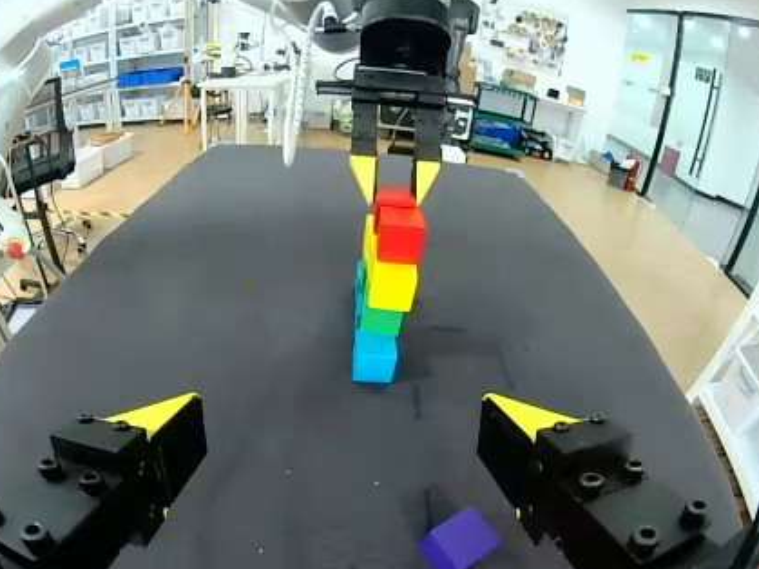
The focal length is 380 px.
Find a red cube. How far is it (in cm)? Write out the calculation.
Location: (403, 229)
Endpoints: (377, 234), (424, 234)
Span in the image = 424 − 377 = 47 px
Actual span ≈ 3.2 cm
Depth = focal length × actual span / span in the image = 380 × 3.2 / 47 = 25.9 cm
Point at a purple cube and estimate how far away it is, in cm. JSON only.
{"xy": [462, 540], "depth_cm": 15.6}
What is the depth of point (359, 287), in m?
0.334
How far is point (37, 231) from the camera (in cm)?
169.8
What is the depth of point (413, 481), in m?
0.218
